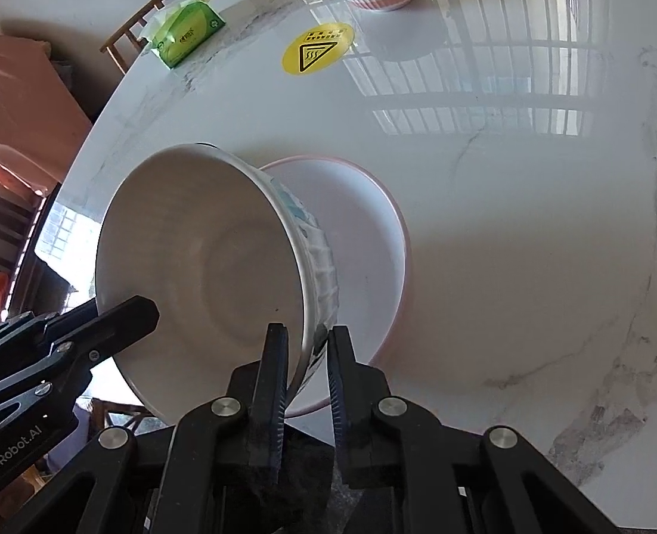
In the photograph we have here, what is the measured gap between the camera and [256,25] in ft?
1.549

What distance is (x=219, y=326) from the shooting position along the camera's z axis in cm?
17.6

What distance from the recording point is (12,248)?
6.631 feet

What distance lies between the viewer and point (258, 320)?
174mm

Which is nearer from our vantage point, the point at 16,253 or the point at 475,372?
the point at 475,372

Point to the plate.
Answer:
(366, 243)

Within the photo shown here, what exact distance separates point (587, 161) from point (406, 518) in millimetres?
258

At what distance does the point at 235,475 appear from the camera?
6.7 centimetres

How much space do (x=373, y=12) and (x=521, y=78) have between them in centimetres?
21.3

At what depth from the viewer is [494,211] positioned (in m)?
0.231

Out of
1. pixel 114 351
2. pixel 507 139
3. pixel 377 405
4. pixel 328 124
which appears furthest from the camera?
pixel 328 124

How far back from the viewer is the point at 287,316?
16.8cm

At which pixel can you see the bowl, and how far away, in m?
[211,267], 0.178 m

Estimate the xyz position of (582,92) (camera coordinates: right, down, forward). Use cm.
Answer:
(20.9, -13.5, 22.0)

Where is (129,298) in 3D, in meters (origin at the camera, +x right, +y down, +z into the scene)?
(-0.091, 0.016, 0.152)

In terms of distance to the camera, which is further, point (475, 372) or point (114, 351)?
point (475, 372)

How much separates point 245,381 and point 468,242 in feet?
0.610

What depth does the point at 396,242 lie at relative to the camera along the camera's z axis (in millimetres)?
175

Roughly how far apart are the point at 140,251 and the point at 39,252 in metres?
0.651
